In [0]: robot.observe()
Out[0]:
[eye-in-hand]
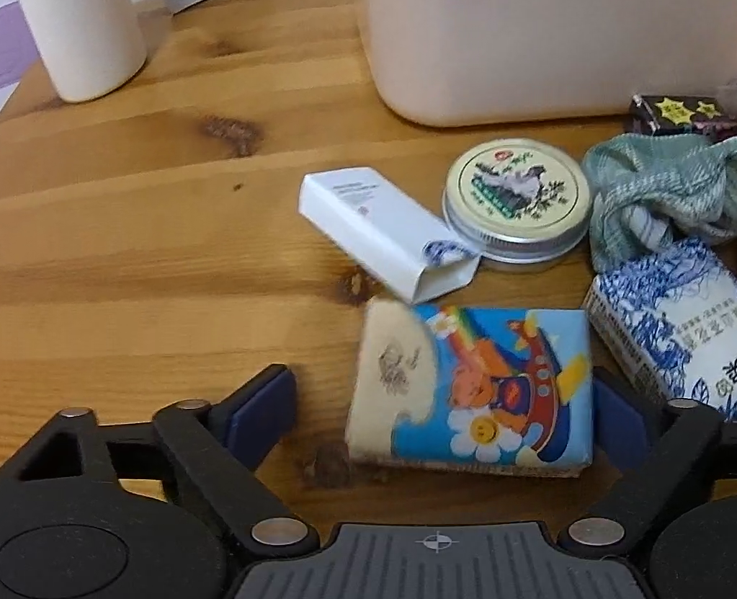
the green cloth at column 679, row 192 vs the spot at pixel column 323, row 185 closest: green cloth at column 679, row 192
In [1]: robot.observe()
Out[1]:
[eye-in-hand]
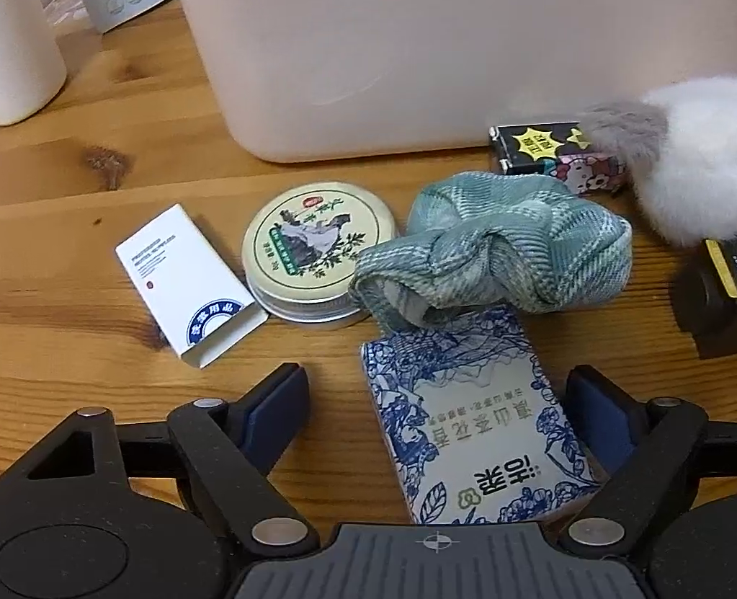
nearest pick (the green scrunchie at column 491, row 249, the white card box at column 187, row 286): green scrunchie
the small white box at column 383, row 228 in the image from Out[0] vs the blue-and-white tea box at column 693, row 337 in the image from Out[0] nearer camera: blue-and-white tea box
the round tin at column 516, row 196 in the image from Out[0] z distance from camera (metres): 0.175
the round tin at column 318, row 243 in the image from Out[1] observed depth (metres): 0.174
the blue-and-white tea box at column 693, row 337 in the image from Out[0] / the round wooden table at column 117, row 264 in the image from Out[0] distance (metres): 0.210
